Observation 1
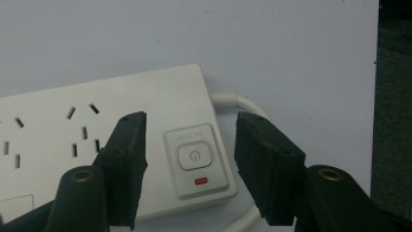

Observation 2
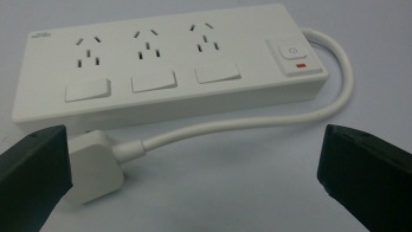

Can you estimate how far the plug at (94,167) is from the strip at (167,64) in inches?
3.5 inches.

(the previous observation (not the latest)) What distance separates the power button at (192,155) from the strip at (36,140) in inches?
3.5 inches.

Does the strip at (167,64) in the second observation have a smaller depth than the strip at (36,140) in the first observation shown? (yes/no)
No.

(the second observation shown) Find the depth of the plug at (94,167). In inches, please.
5.5 inches.

